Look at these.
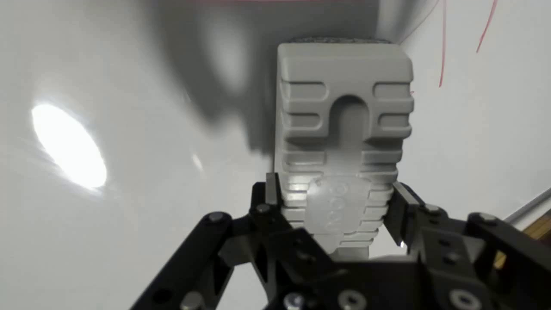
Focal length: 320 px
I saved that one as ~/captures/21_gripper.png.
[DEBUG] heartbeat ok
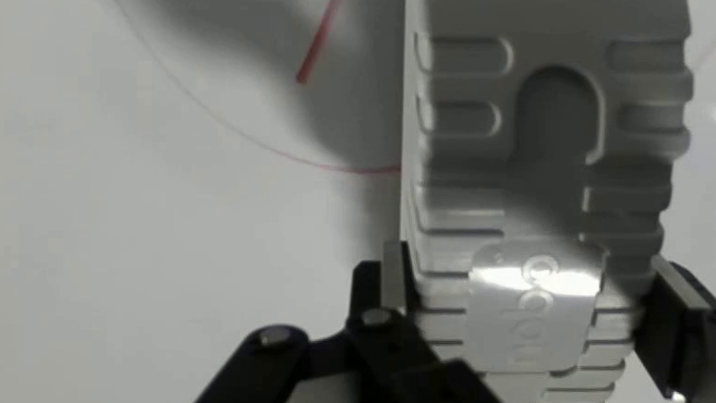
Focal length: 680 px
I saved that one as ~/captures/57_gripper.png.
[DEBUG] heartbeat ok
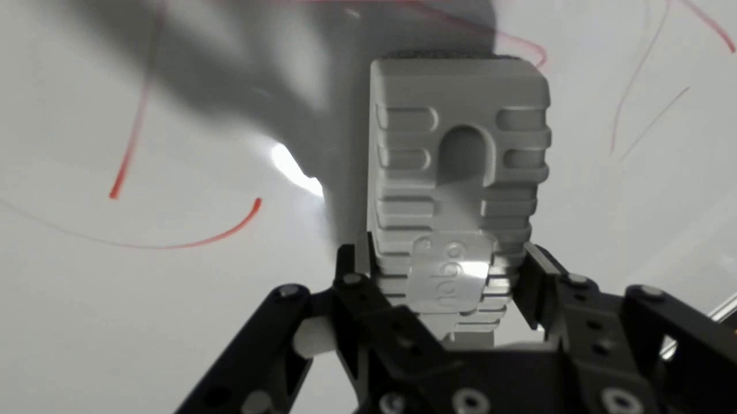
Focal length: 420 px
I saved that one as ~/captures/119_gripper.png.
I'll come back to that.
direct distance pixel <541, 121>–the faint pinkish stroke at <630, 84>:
8.9 centimeters
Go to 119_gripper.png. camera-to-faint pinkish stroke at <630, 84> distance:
18.8 centimeters
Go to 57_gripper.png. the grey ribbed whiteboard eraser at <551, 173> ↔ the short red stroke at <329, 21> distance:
8.2 centimeters
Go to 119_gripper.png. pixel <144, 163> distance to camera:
16.5 centimeters
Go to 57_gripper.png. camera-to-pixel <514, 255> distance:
14.3 centimeters
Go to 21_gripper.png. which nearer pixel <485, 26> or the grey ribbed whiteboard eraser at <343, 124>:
the grey ribbed whiteboard eraser at <343, 124>
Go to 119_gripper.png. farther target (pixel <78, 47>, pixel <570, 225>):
pixel <570, 225>
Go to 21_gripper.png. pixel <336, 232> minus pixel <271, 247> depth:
6.3 centimeters
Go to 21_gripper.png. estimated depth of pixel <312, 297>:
7.7 centimeters
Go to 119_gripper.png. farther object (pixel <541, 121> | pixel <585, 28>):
pixel <585, 28>
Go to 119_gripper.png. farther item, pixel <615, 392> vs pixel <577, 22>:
pixel <577, 22>
